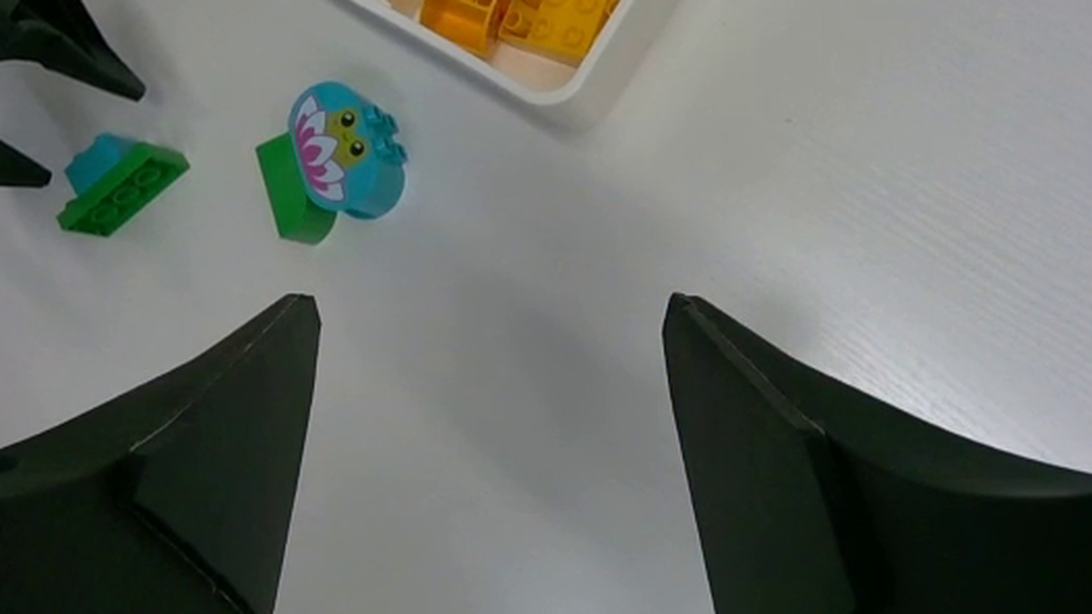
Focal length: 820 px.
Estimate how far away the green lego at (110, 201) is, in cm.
45.0
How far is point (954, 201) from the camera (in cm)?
32.6
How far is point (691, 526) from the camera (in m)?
0.334
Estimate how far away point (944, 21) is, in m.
0.339
